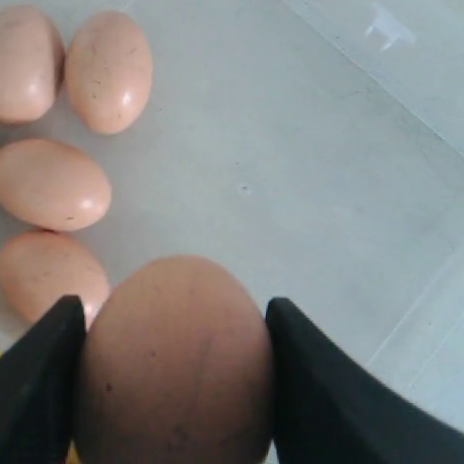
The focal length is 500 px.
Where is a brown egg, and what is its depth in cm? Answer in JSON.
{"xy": [175, 383], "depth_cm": 8.7}
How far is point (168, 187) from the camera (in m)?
0.271
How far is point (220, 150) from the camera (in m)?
0.276
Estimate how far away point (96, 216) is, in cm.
23.5
